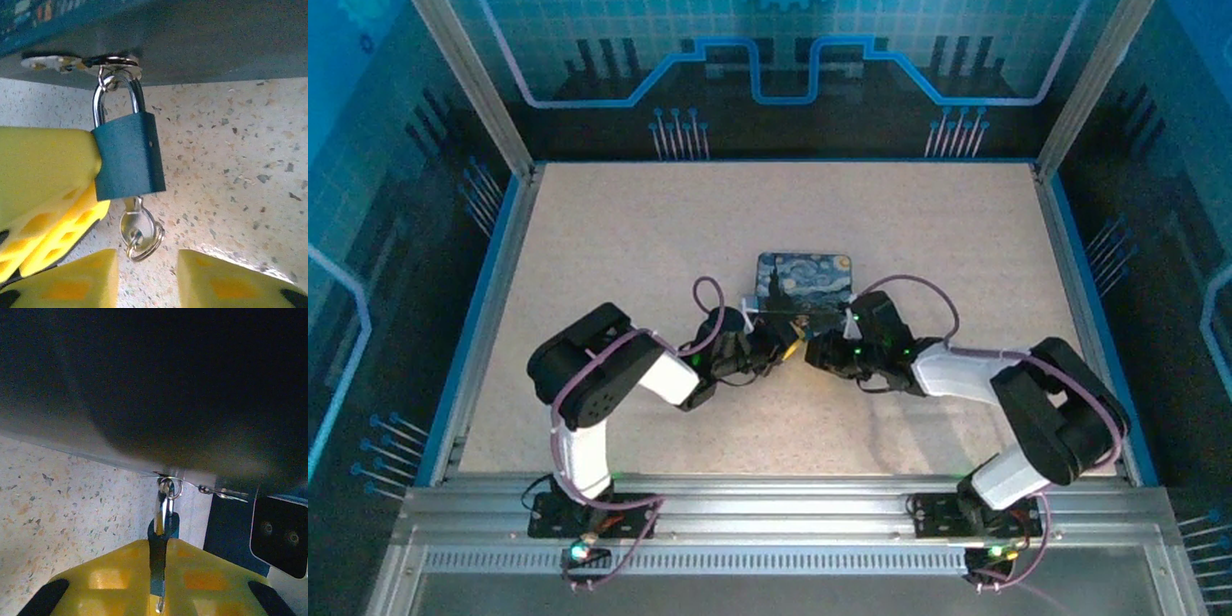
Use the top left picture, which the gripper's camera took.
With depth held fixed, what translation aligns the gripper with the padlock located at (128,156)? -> 0.2 inches to the left; 1.6 inches up
